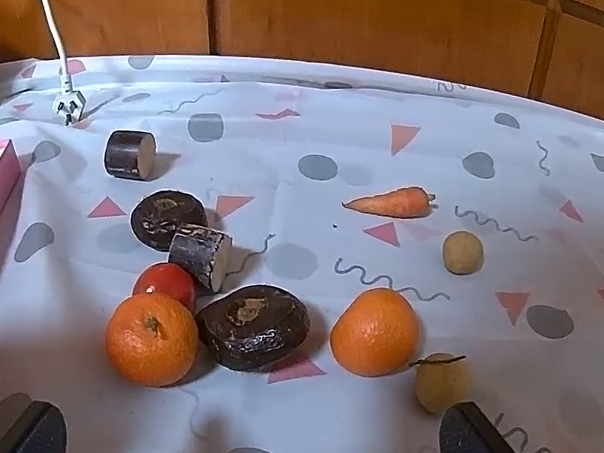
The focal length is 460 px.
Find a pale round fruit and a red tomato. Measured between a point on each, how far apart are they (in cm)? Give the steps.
Pale round fruit: pixel (440, 378), depth ≈ 17.8 cm
Red tomato: pixel (164, 277), depth ≈ 21.3 cm
Difference in the image plane ≈ 12.8 cm
Depth difference = 21.3 - 17.8 = 3.5 cm
Straight-line distance = √(difference in the image plane² + depth difference²) = √(12.8² + 3.5²) = 13.3 cm
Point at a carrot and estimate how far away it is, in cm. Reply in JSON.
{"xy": [403, 204], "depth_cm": 29.6}
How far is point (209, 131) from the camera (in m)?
0.37
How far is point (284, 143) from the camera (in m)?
0.36
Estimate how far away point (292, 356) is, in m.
0.21
